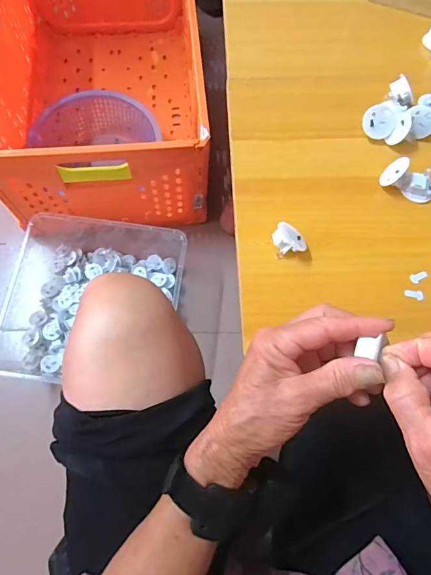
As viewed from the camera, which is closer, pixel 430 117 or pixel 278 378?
pixel 278 378

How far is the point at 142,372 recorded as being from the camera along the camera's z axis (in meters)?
0.334

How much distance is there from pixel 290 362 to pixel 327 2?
1.495 feet

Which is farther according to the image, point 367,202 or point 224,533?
point 367,202

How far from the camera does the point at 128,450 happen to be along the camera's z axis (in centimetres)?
32.6

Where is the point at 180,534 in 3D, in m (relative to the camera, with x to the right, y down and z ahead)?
(-0.024, 0.168, 0.293)

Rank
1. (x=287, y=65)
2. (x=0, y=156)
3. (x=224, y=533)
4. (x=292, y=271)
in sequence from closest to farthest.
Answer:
(x=224, y=533)
(x=292, y=271)
(x=287, y=65)
(x=0, y=156)

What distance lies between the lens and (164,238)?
0.872m

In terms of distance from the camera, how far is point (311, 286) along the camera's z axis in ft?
1.208

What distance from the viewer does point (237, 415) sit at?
0.285 metres

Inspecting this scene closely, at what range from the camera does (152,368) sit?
33.9cm

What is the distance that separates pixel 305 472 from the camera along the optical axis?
527mm

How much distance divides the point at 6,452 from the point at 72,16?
106.0 centimetres

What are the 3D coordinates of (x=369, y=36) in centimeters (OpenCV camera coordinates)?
(18.3, -29.7, 46.3)

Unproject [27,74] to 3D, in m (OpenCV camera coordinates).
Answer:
(-0.431, -0.487, 0.900)

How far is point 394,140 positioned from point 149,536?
411mm

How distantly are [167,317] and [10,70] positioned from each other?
0.756m

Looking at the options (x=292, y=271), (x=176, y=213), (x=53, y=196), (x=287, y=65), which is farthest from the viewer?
(x=176, y=213)

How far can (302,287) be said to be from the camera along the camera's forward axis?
36.7cm

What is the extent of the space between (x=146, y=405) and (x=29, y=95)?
0.890m

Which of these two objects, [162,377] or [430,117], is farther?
[430,117]

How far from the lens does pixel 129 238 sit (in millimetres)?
875

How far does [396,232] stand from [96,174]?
504 mm
